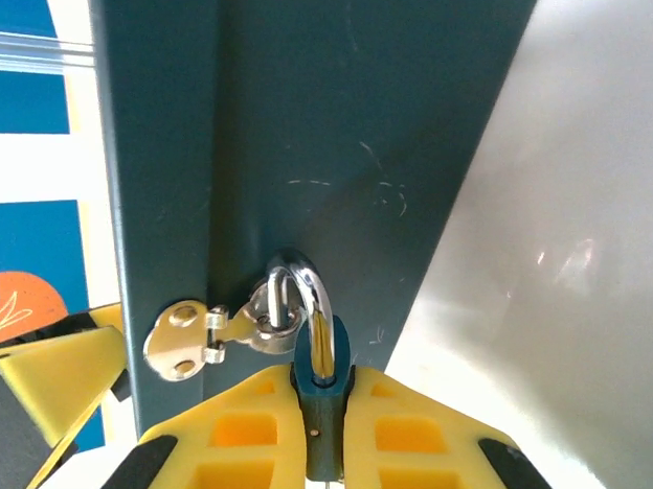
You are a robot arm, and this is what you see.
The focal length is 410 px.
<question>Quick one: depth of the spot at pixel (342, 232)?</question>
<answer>89 mm</answer>
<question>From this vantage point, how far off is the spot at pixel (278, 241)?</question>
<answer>83 mm</answer>
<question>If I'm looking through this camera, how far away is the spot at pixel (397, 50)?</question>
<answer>70 mm</answer>
